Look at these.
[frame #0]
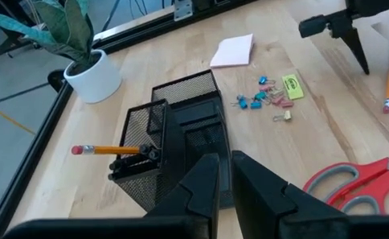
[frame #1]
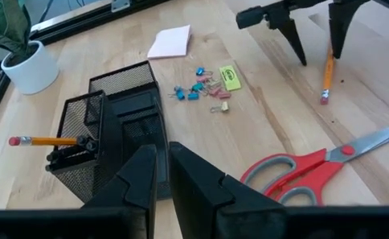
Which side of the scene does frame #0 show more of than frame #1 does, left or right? Left.
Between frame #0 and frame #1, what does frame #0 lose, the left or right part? Right.
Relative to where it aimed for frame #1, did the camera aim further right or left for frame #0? Left.
